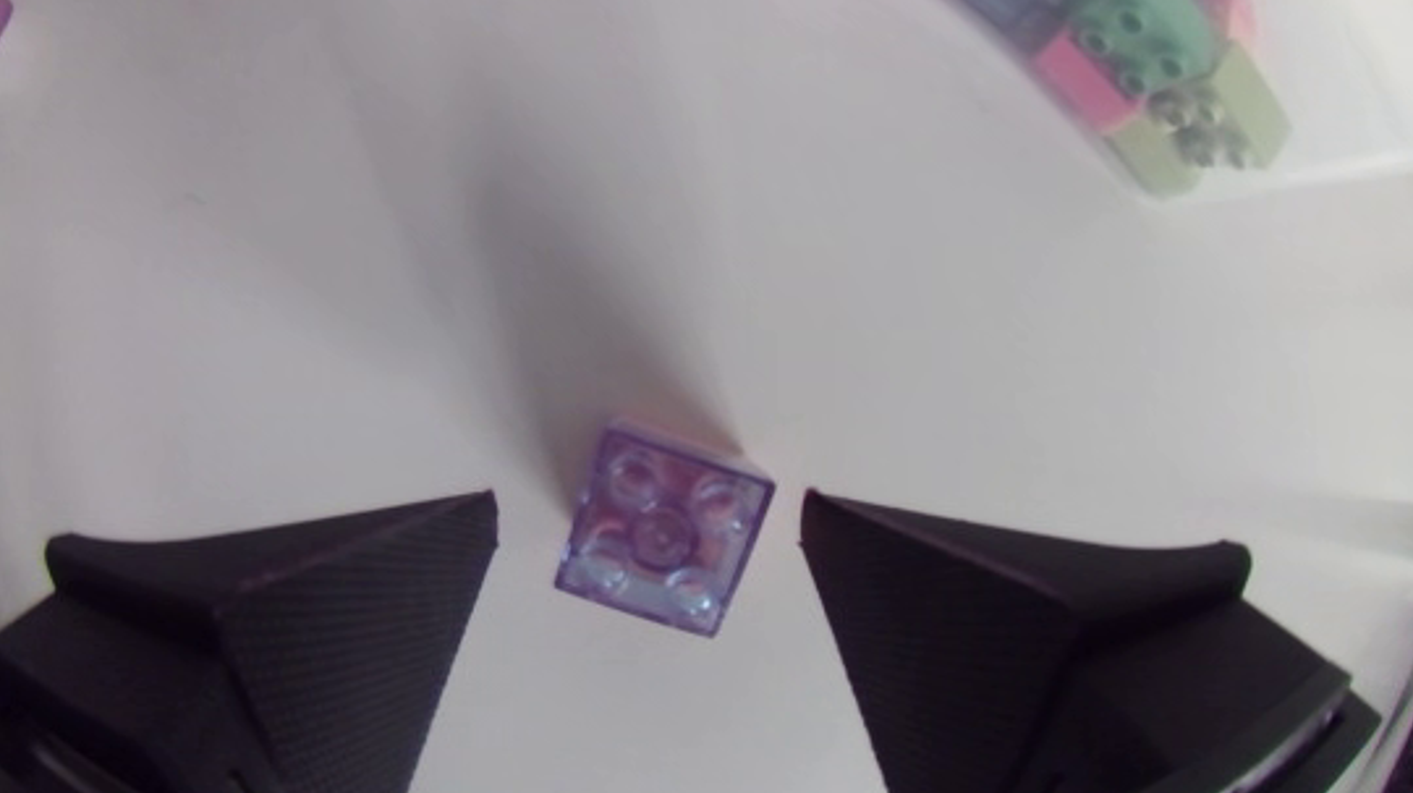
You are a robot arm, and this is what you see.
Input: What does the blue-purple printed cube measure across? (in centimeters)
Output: Roughly 3.0cm.
